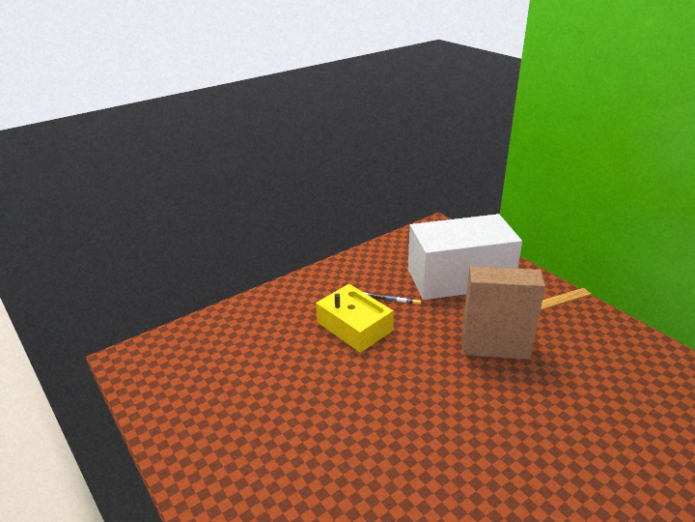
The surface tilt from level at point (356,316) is 0°.
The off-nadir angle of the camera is 57°.
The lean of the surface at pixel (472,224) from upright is 90°.
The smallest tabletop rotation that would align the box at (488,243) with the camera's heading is 81°.
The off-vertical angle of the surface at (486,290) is 0°.
